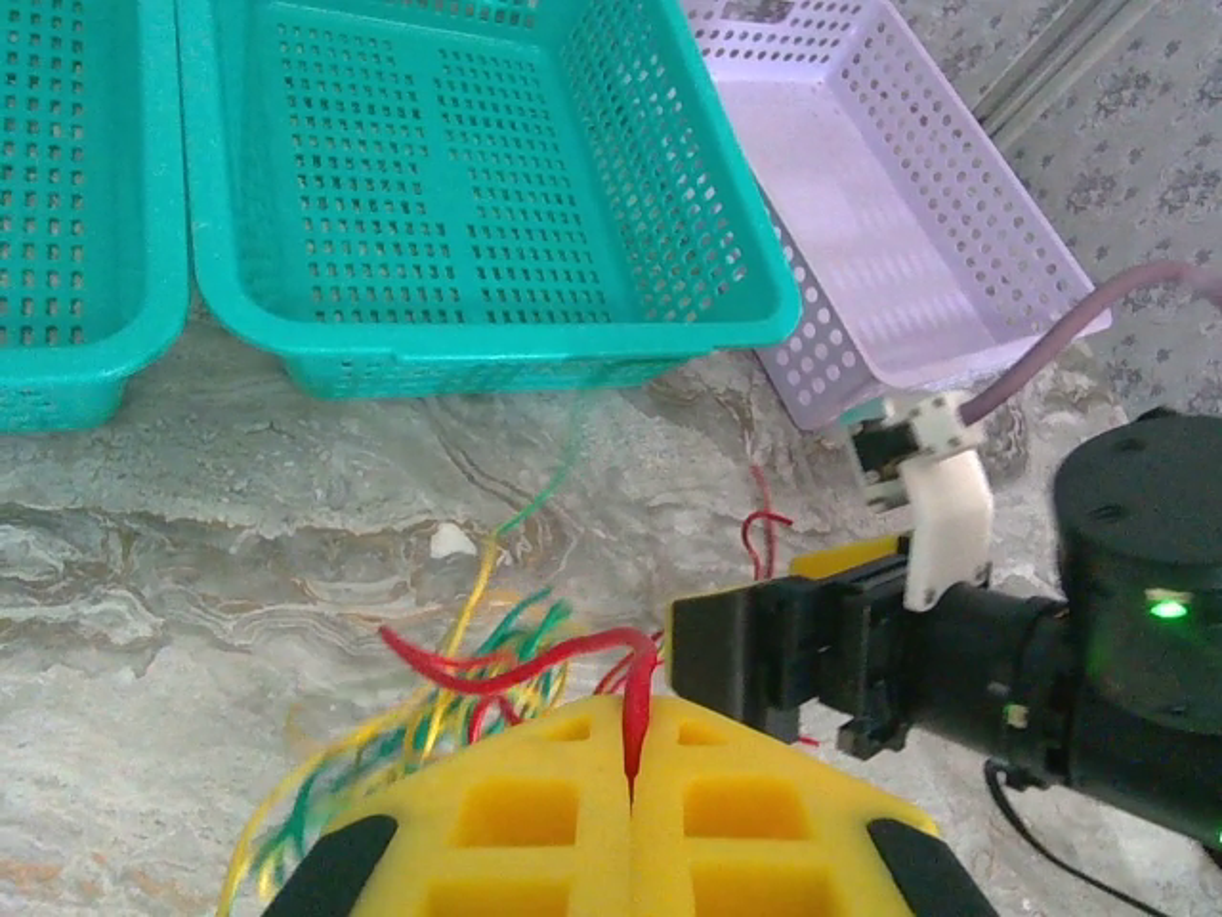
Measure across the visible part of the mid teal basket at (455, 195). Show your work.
Physical size ≈ 26.3 cm
Edges: (191, 198), (760, 198)
Size in the image = 760 − 191 = 569 px
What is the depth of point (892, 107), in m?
0.622
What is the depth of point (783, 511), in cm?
44.4
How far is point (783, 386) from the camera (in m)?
0.473
